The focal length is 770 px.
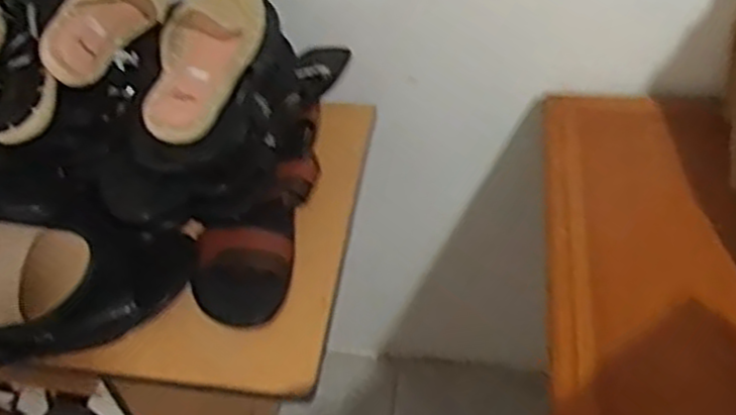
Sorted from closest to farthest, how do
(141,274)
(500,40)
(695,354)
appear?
(695,354) → (141,274) → (500,40)

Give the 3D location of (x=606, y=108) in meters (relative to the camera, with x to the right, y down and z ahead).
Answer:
(0.285, -0.119, 0.909)

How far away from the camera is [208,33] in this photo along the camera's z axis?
29.94 inches

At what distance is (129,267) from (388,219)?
378 mm

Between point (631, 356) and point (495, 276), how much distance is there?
799 millimetres

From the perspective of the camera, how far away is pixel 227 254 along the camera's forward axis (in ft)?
2.631

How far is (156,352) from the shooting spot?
2.566ft

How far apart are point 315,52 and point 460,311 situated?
2.397ft

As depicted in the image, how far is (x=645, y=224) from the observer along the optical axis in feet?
2.720

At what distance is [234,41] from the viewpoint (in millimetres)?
765

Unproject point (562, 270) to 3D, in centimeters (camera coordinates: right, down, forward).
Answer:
(19.8, 6.2, 78.7)

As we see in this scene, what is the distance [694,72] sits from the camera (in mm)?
885

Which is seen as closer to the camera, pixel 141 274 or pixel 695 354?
pixel 695 354

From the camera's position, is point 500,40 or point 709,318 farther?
point 500,40

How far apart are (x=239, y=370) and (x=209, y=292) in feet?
0.279

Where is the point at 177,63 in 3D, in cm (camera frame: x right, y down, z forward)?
(-18.7, -14.3, 74.4)

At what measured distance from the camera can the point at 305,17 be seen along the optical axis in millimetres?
923

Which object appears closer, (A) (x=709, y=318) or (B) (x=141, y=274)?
(A) (x=709, y=318)

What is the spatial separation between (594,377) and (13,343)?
0.551 meters

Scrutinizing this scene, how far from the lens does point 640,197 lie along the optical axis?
846 millimetres

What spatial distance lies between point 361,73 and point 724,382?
0.551 m

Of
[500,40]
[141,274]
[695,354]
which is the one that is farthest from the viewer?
[500,40]

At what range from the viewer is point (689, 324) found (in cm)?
69.5
